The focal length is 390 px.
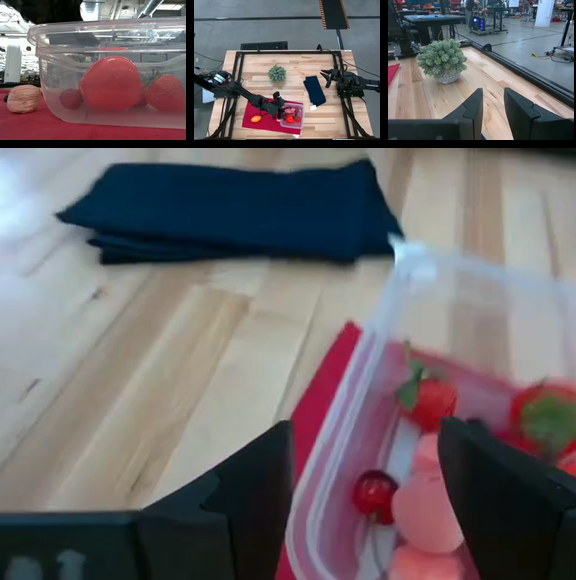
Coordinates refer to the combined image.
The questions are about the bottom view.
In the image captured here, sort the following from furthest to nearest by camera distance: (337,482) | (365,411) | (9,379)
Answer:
(9,379) > (365,411) > (337,482)

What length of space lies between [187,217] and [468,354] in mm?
230

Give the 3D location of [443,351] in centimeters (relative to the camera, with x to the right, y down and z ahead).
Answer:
(9.8, -0.8, 23.7)

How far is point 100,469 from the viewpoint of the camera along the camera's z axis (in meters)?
0.201

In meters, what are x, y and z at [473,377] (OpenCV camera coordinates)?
(0.110, 0.008, 0.220)

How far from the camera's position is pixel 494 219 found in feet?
1.048

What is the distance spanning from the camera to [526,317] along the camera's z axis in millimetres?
251

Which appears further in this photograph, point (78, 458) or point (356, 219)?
point (356, 219)

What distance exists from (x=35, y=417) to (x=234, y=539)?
0.203 meters

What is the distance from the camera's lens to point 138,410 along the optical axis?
8.68 inches

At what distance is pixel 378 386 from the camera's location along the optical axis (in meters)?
0.218

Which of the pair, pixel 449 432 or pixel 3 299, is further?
pixel 3 299

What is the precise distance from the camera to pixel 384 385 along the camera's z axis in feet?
0.717

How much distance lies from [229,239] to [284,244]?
0.040 m

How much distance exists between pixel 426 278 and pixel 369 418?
129 millimetres

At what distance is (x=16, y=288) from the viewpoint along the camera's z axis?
0.282 meters

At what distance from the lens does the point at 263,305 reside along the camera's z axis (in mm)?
265

